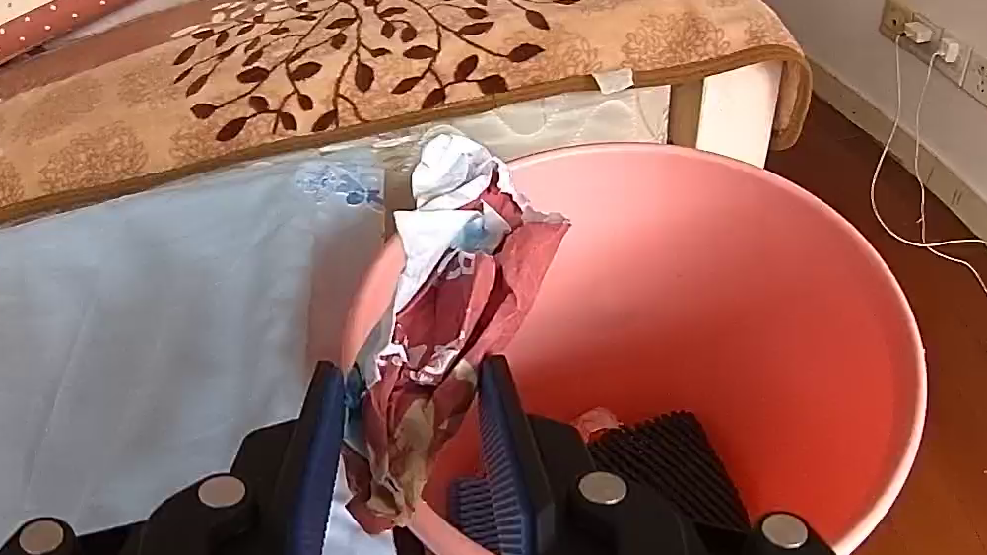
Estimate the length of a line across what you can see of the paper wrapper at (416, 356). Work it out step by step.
Real size ≈ 8.0 cm
Endpoints: (352, 495), (504, 165)
Apparent size = √((504 - 352)² + (495 - 165)²) = 363 px
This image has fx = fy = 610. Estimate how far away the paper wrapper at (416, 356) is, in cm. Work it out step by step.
Distance from the camera = focal length · real size / apparent size = 610 · 8.0 / 363 = 13.4 cm
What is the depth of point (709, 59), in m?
0.455
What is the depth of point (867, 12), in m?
1.007
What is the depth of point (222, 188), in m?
0.346
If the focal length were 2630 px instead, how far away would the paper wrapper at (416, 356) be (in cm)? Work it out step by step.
Distance from the camera = focal length · real size / apparent size = 2630 · 8.0 / 363 = 58.0 cm
